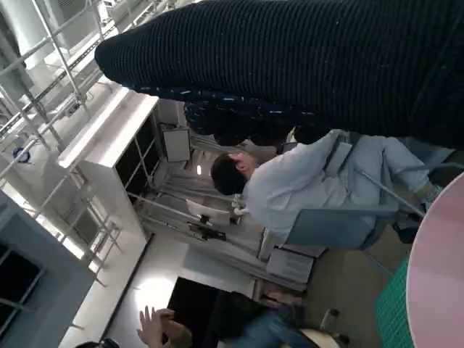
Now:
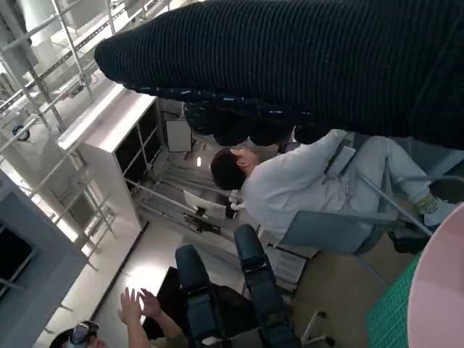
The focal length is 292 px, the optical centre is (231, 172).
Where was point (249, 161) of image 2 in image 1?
[249, 164]
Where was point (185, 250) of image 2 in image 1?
moved
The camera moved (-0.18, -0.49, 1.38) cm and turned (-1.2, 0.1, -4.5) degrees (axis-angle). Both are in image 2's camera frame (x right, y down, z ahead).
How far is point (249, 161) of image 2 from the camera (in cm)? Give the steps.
Same point in image 1: (249, 164)
Lens distortion: small
Without the rotation = (249, 164) rotated by (1.2, -0.1, 4.5) degrees = (249, 159)
Parallax in y = 159 - 161 = -2 px, too small to triangulate
Depth by eye: about 117.0 cm
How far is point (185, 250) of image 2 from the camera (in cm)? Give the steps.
Same point in image 1: it moved, so can't triangulate
Depth by eye: about 15.5 cm
